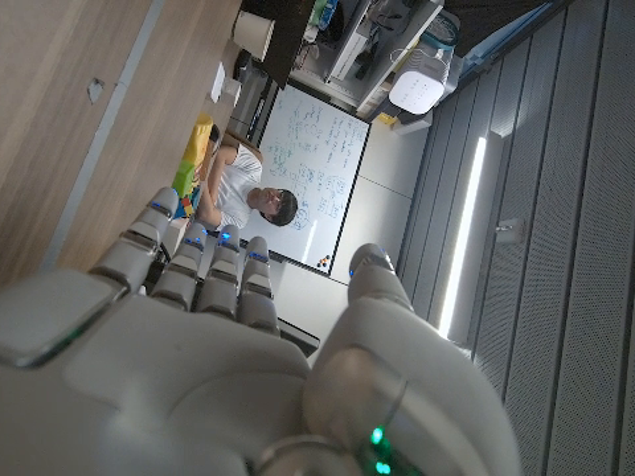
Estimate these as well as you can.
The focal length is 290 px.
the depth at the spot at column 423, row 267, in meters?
2.297 meters.
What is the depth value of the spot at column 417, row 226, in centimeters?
252.2 centimeters.
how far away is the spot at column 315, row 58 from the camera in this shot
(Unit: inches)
94.4 inches.
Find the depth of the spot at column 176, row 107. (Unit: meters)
0.374 meters.
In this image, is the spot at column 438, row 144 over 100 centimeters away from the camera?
Yes.
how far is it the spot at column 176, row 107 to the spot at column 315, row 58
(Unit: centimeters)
233.7 centimeters.
